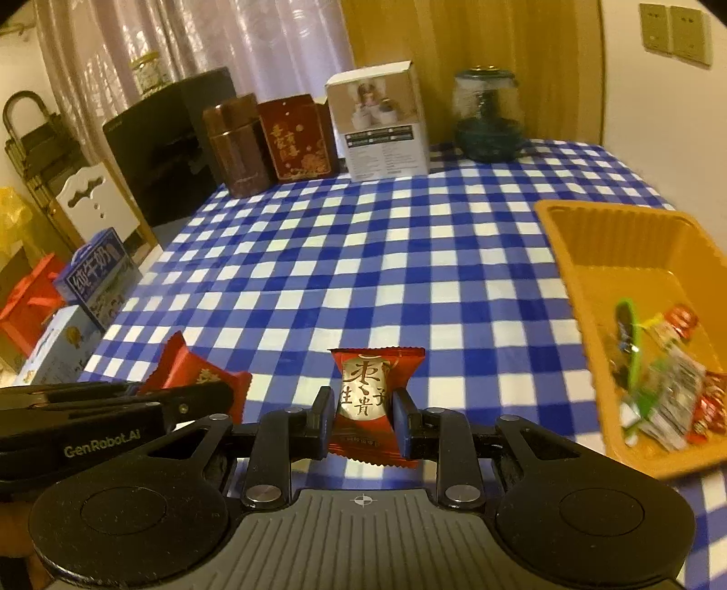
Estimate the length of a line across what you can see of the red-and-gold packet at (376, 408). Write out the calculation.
Physical size ~ 5.1 cm
Endpoints: (375, 464), (378, 348)
Apparent size = sqrt((378 - 375)**2 + (464 - 348)**2) = 116 px
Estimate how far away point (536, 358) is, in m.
0.247
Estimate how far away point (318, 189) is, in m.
0.558
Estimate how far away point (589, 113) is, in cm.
49.0
